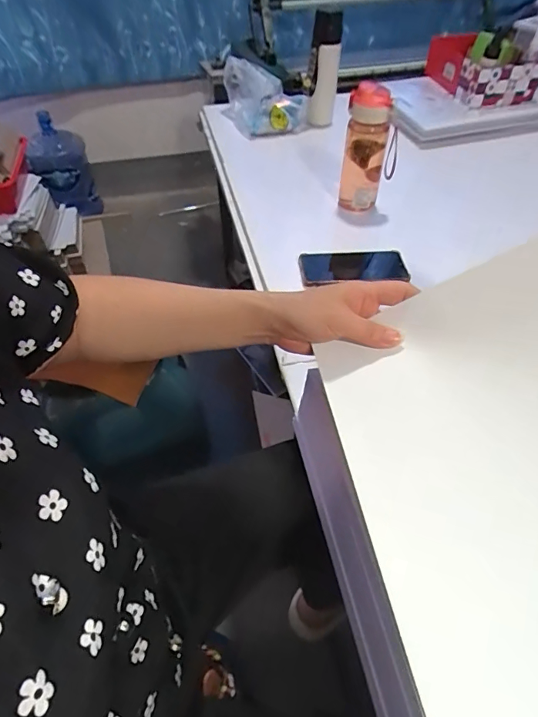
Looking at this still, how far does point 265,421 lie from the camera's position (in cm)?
127.5

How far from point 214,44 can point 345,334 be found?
2067 millimetres

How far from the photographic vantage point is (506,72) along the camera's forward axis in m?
1.065

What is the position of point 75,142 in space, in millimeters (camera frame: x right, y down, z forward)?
(-922, -1032, 2132)

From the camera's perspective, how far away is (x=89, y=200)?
2280 millimetres

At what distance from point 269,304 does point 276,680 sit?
2.580 feet

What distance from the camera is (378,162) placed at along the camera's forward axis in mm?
807

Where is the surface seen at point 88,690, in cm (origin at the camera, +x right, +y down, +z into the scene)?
(-8.5, 15.6, 21.0)

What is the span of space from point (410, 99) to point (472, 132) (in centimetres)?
18.5

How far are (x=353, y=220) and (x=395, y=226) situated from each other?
0.635 m

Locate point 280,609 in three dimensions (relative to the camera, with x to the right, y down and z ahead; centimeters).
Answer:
(2.3, 50.9, 90.6)

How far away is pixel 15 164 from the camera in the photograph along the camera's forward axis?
1.648 meters

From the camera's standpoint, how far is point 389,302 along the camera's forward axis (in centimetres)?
39.9

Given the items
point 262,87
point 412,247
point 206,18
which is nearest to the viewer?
point 262,87

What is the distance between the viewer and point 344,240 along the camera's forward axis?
888 mm

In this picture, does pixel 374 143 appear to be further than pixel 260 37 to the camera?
No

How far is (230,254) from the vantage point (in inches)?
59.13

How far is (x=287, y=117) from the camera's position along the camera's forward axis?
1.074 meters

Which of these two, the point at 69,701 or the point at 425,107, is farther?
the point at 425,107

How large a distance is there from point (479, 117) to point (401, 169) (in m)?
0.204

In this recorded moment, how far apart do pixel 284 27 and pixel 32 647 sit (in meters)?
2.534

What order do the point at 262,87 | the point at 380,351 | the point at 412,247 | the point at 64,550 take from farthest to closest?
1. the point at 412,247
2. the point at 262,87
3. the point at 380,351
4. the point at 64,550

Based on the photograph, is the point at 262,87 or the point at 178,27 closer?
the point at 262,87
